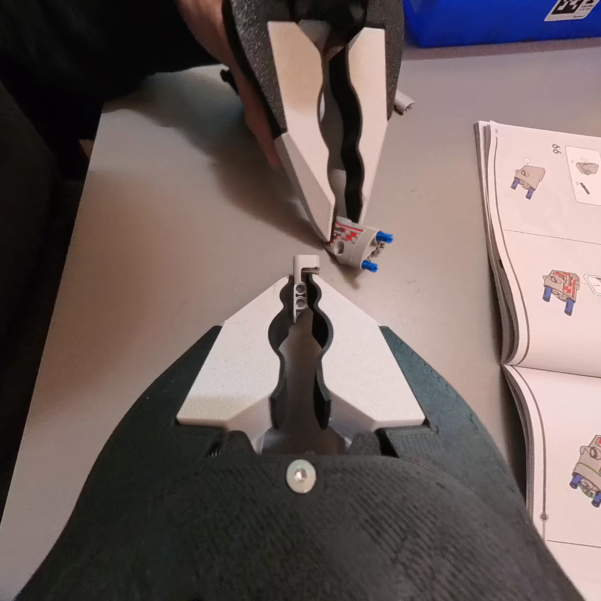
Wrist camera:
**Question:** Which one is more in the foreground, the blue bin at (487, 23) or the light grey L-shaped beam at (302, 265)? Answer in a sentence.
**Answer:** Looking at the blue bin at (487, 23) and the light grey L-shaped beam at (302, 265), what sits nearer the lens is the light grey L-shaped beam.

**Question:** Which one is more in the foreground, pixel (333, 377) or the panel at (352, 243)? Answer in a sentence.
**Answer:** Looking at pixel (333, 377) and the panel at (352, 243), what sits nearer the lens is pixel (333, 377).

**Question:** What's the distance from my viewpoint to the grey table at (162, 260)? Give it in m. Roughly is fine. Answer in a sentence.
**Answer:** The depth of the grey table at (162, 260) is 0.17 m.

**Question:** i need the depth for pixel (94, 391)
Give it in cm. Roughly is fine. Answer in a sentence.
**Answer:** The range from the camera to pixel (94, 391) is 14 cm.

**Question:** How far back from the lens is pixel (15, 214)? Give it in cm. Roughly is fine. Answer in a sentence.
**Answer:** Relative to the camera, pixel (15, 214) sits at a depth of 15 cm.

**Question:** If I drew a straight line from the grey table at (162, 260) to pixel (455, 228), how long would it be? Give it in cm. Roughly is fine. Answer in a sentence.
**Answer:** The grey table at (162, 260) and pixel (455, 228) are 20 cm apart.

